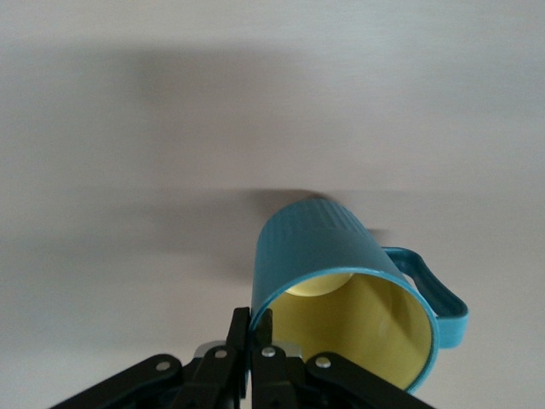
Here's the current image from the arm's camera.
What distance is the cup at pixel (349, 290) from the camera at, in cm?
22.7 centimeters
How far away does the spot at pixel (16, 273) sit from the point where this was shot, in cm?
25.1 centimeters
